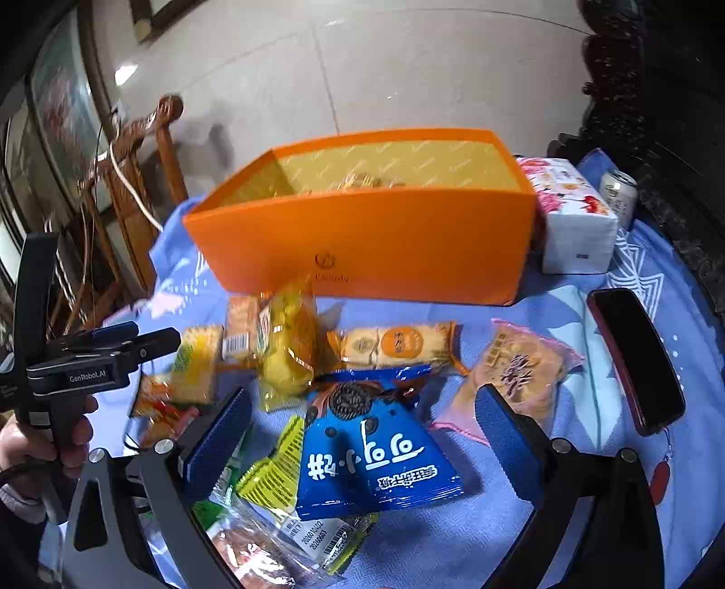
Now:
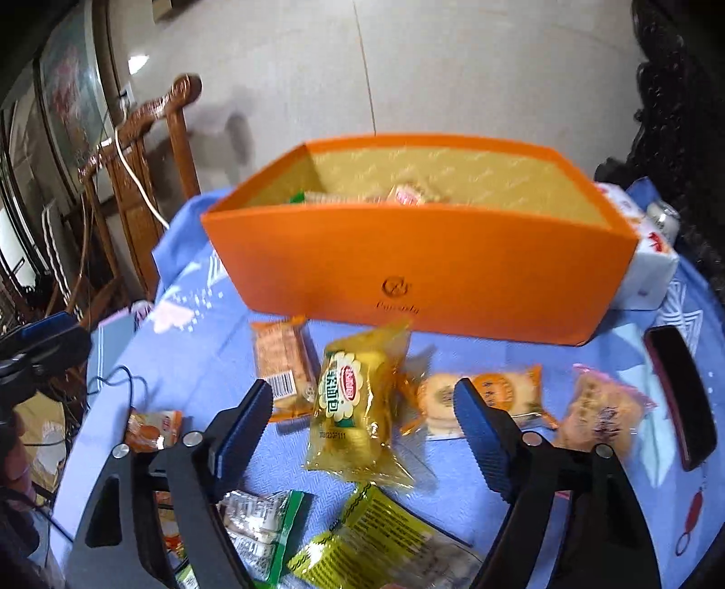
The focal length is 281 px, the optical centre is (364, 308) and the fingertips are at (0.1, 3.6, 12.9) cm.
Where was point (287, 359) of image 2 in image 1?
[248, 324]
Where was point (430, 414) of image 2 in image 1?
[345, 358]
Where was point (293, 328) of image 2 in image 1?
[258, 300]
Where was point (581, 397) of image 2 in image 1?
[491, 346]
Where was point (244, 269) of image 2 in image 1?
[220, 258]
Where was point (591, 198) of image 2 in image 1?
[510, 167]
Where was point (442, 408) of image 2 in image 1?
[356, 353]
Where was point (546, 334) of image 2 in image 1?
[469, 295]
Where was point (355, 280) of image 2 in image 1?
[304, 259]
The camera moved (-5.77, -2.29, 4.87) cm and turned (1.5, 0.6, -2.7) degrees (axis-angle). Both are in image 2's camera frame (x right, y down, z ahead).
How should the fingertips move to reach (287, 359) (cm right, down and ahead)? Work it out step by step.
Match in image 1: (248, 324)
Lens distortion: too large to triangulate
Estimated depth ≈ 20.3 cm
Right of the camera ≈ -5.8 cm
Down from the camera ≈ 3.8 cm
From the fingertips = (right, down, depth) - fingertips = (-5.8, 3.8, 20.3) - (0.1, 3.6, 12.9) = (-5.9, 0.2, 7.4) cm
Is that point where the fingertips would close? no
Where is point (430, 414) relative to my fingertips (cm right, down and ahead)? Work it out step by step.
Match in image 1: (345, 358)
Lens distortion: small
With the camera's turn undone = (345, 358) rotated by (-1.5, -0.6, 2.7) degrees = (339, 365)
Disparity in x = 339 - 430 = -91 px
Pixels from centre = 339 - 364 = -25 px
Depth = (focal length * move right - pixels from centre * move ahead) / disparity = (281 * (-5.77) - (-25) * 4.87) / (-91) = (-1621.37 - (-121.75)) / (-91) = -1499.62 / (-91) = 16.5 cm
Right of the camera ≈ 4.2 cm
Down from the camera ≈ 6.7 cm
From the fingertips = (right, down, depth) - fingertips = (4.2, 6.7, 16.5) - (0.1, 3.6, 12.9) = (4.1, 3.1, 3.6) cm
Is that point where the fingertips would close? no
